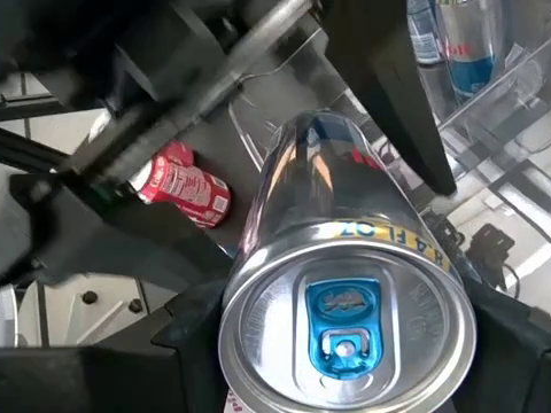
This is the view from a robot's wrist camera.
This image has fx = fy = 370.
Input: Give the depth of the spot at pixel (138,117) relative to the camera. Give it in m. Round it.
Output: 0.12 metres
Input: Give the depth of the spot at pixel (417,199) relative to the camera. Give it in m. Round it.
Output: 0.34 metres
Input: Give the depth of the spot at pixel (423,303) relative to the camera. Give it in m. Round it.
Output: 0.07 metres
